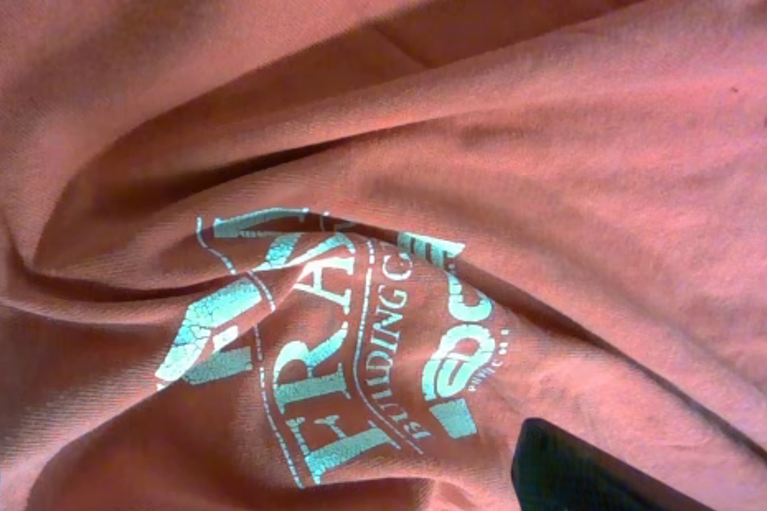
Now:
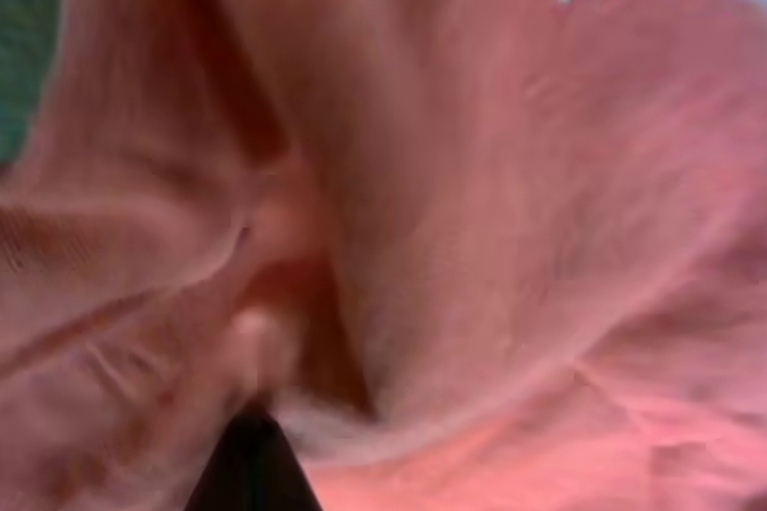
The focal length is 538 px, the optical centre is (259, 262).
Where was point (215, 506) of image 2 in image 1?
on the gripper
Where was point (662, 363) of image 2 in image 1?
out of view
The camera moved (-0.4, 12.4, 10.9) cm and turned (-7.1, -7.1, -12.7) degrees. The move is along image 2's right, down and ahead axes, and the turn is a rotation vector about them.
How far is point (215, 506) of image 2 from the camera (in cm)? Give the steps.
Same point in image 1: it moves with the camera, so can't triangulate
Depth by eye: about 6.5 cm
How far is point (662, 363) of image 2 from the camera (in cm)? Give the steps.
Same point in image 1: out of view, so can't triangulate
Depth by eye: about 10.2 cm
